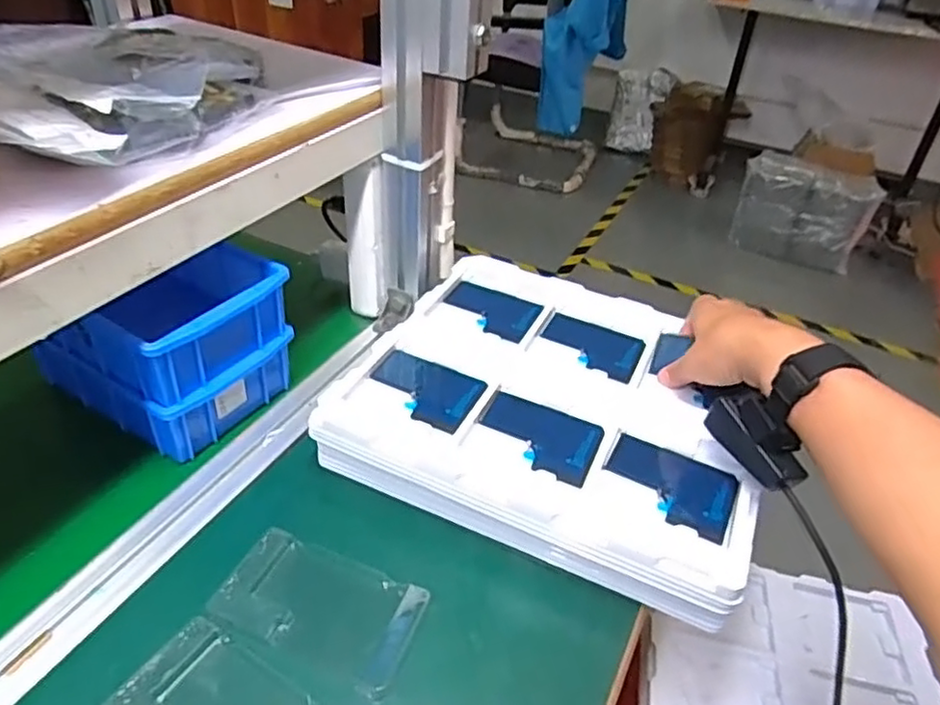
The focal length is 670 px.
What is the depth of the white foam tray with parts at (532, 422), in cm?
56.4
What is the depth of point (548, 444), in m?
0.510
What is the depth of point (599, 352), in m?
0.604
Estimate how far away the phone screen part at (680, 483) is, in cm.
48.3
